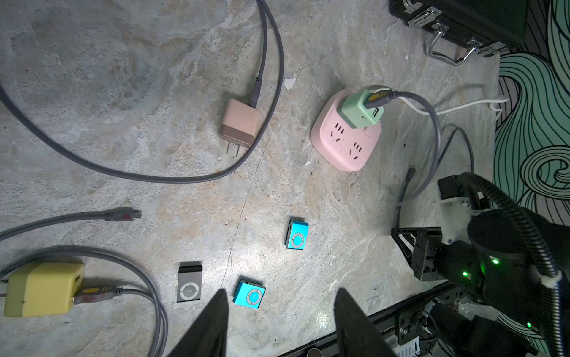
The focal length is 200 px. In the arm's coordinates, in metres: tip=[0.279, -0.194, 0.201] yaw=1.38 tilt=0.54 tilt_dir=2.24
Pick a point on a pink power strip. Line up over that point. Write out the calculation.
Pink power strip: pixel (345, 142)
Where the gripper would land: (229, 212)
Offset right in the picture ≈ 0.166 m
Offset up in the picture ≈ 0.092 m
Picture right, in the arm's axes = (cos(yaw), sin(yaw)) = (cos(1.38), sin(1.38)) = (0.190, 0.982)
Picture up, in the arm's axes = (-sin(yaw), cos(yaw)) = (-0.982, 0.190)
Move = offset right × picture right + offset up × picture up = 0.166 × (0.190, 0.982) + 0.092 × (-0.982, 0.190) = (-0.059, 0.180) m
Target = tip + move = (0.279, -0.194) + (-0.059, 0.180) = (0.220, -0.014) m
Distance to move = √((-0.059)² + 0.180²) = 0.189 m
Lined up already (within 0.02 m)? 0.189 ≥ 0.02, so no
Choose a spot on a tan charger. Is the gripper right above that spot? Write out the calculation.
Tan charger: pixel (238, 123)
Where the gripper would land: (229, 212)
Offset right in the picture ≈ 0.009 m
Offset up in the picture ≈ 0.108 m
Picture right, in the arm's axes = (cos(yaw), sin(yaw)) = (cos(1.38), sin(1.38)) = (0.190, 0.982)
Picture up, in the arm's axes = (-sin(yaw), cos(yaw)) = (-0.982, 0.190)
Move = offset right × picture right + offset up × picture up = 0.009 × (0.190, 0.982) + 0.108 × (-0.982, 0.190) = (-0.104, 0.029) m
Target = tip + move = (0.279, -0.194) + (-0.104, 0.029) = (0.175, -0.165) m
Distance to move = √((-0.104)² + 0.029²) = 0.108 m
Lined up (within 0.02 m)? 0.108 ≥ 0.02, so no
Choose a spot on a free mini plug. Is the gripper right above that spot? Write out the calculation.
Free mini plug: pixel (123, 214)
Where the gripper would land: (229, 212)
Offset right in the picture ≈ -0.119 m
Offset up in the picture ≈ 0.008 m
Picture right, in the arm's axes = (cos(yaw), sin(yaw)) = (cos(1.38), sin(1.38)) = (0.190, 0.982)
Picture up, in the arm's axes = (-sin(yaw), cos(yaw)) = (-0.982, 0.190)
Move = offset right × picture right + offset up × picture up = -0.119 × (0.190, 0.982) + 0.008 × (-0.982, 0.190) = (-0.030, -0.115) m
Target = tip + move = (0.279, -0.194) + (-0.030, -0.115) = (0.249, -0.309) m
Distance to move = √((-0.030)² + (-0.115)²) = 0.119 m
Lined up (within 0.02 m)? 0.119 ≥ 0.02, so no
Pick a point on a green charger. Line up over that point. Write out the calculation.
Green charger: pixel (359, 108)
Where the gripper would land: (229, 212)
Offset right in the picture ≈ 0.151 m
Offset up in the picture ≈ 0.126 m
Picture right, in the arm's axes = (cos(yaw), sin(yaw)) = (cos(1.38), sin(1.38)) = (0.190, 0.982)
Picture up, in the arm's axes = (-sin(yaw), cos(yaw)) = (-0.982, 0.190)
Move = offset right × picture right + offset up × picture up = 0.151 × (0.190, 0.982) + 0.126 × (-0.982, 0.190) = (-0.095, 0.172) m
Target = tip + move = (0.279, -0.194) + (-0.095, 0.172) = (0.184, -0.022) m
Distance to move = √((-0.095)² + 0.172²) = 0.196 m
Lined up already (within 0.02 m)? 0.196 ≥ 0.02, so no
